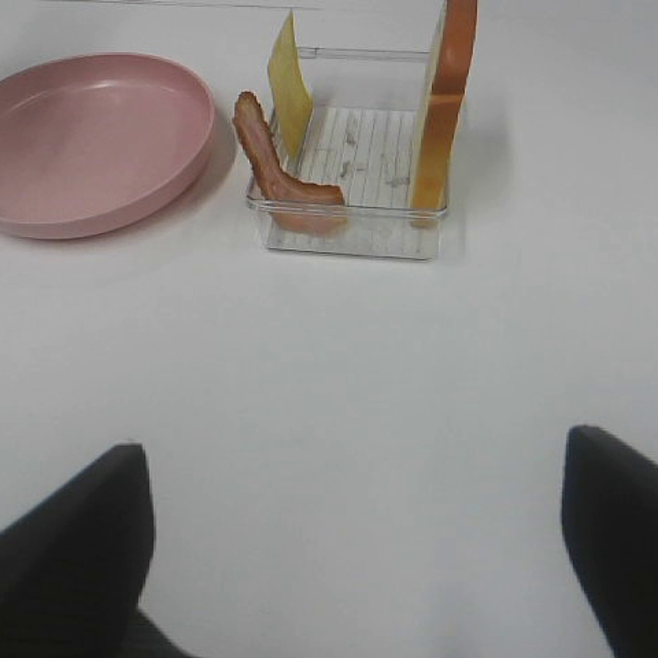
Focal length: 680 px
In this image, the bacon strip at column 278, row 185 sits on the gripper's left.
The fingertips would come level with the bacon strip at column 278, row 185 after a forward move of 36 cm.
